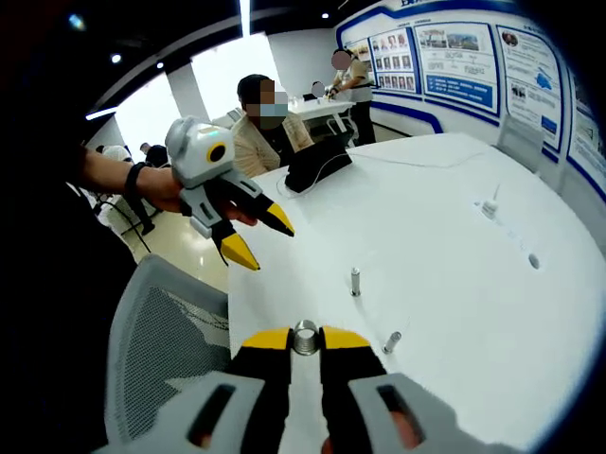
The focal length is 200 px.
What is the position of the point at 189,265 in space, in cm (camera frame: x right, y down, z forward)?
(-109.9, 29.2, 162.7)

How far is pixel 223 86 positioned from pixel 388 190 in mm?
4273

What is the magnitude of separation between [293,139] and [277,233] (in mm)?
655

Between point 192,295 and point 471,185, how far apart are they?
70.9cm

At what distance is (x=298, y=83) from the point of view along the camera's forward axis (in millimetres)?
3384

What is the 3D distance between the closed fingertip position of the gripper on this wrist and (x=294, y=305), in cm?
17.8

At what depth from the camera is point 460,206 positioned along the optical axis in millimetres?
365

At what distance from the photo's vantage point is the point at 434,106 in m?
1.785

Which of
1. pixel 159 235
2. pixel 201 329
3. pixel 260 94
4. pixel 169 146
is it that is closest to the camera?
pixel 169 146

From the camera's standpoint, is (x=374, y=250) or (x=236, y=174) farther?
(x=374, y=250)

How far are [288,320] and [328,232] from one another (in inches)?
7.59

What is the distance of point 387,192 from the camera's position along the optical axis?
1.498 ft

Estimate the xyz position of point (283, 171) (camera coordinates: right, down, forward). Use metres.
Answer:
(-0.081, -0.218, 0.665)

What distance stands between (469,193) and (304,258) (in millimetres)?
461

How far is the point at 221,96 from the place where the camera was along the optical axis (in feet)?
10.137

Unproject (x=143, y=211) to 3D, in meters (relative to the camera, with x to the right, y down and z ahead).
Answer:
(-2.381, -0.334, 2.169)

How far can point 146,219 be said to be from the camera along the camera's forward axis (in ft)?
7.354

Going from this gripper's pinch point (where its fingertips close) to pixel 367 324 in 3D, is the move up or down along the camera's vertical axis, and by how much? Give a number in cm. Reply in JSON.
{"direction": "down", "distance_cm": 6.4}

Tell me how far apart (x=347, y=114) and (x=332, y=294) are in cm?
220.6

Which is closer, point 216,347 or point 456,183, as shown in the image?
point 216,347

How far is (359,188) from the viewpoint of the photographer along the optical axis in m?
0.492

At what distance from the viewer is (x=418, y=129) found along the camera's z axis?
2.322 m

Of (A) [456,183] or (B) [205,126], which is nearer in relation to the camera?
(B) [205,126]

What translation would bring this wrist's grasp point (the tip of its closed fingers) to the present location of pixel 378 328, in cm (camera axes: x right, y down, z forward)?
(9.4, 6.8, 11.3)

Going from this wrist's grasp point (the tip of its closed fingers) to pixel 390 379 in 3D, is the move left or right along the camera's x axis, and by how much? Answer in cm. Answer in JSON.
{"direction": "right", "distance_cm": 2.5}

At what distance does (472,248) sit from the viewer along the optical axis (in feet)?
0.922

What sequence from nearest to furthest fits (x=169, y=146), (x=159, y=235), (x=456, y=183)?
(x=169, y=146)
(x=456, y=183)
(x=159, y=235)
